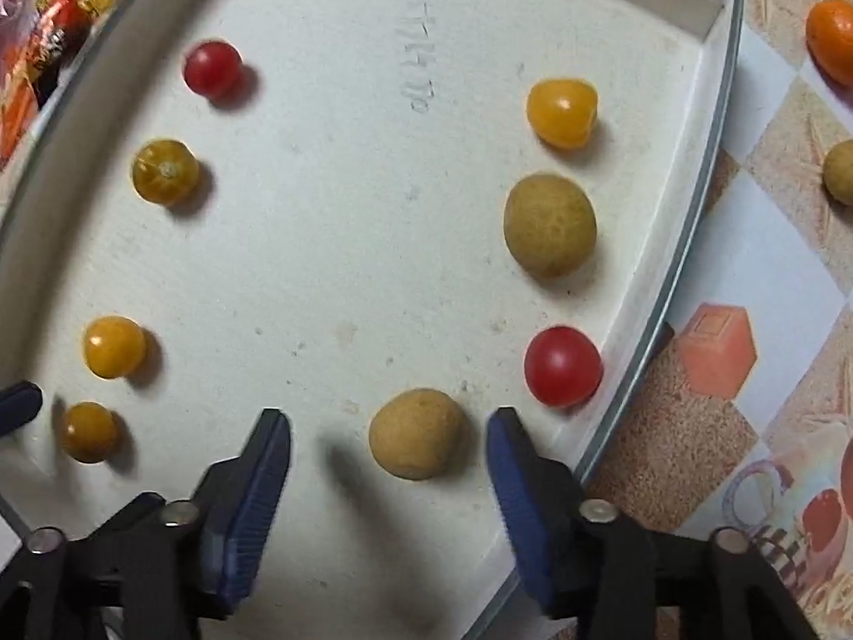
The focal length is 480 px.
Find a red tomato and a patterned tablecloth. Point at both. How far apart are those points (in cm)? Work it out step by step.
Red tomato: pixel (562, 365), depth ≈ 11.6 cm
Patterned tablecloth: pixel (749, 431), depth ≈ 12.0 cm
Offset in the image plane ≈ 7.9 cm
Depth offset = 12.0 - 11.6 = 0.4 cm
Straight-line distance = √(offset in the image plane² + depth offset²) = √(7.9² + 0.4²) = 7.9 cm
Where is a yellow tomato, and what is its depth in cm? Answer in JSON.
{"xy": [562, 113], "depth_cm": 12.2}
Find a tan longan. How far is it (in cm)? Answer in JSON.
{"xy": [548, 223], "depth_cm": 11.3}
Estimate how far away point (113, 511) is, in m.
0.16
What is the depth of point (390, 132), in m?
0.15
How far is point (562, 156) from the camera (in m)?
0.14
